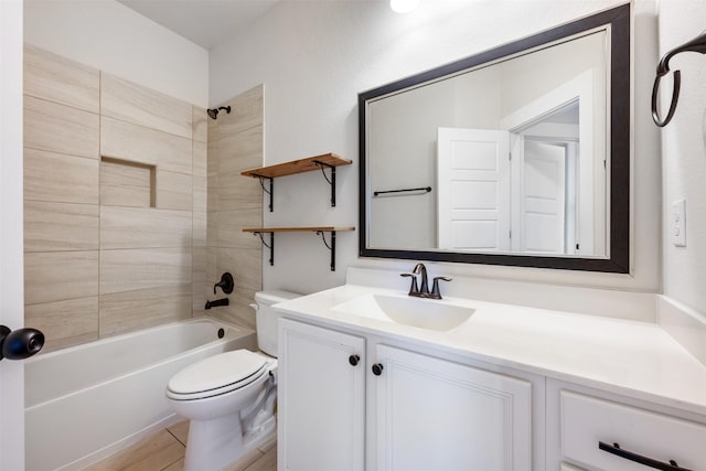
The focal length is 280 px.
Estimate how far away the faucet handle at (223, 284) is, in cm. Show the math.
Edges: (226, 271), (226, 294)
True span ~ 18.0 cm
Span in the image = 294 - 271 = 23 px
Depth = focal length * true span / span in the image = 280 * 18.0 / 23 = 219.1 cm
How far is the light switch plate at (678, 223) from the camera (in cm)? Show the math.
Edges: (678, 200), (678, 247)
True span ~ 12.6 cm
Span in the image = 247 - 200 = 47 px
Depth = focal length * true span / span in the image = 280 * 12.6 / 47 = 75.1 cm
